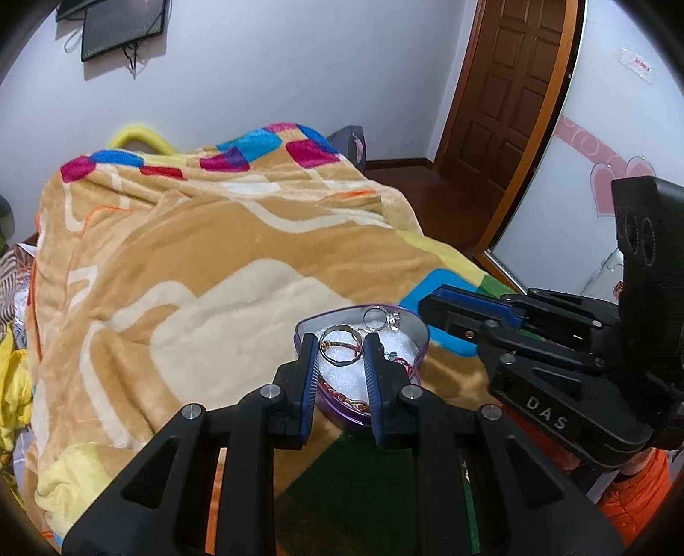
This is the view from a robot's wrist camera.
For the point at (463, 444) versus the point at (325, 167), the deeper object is the point at (325, 167).
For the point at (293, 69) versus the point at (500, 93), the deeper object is the point at (500, 93).
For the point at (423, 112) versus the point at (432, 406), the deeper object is the point at (423, 112).
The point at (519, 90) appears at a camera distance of 106.8 cm.
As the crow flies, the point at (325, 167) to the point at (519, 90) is 156.8 cm.
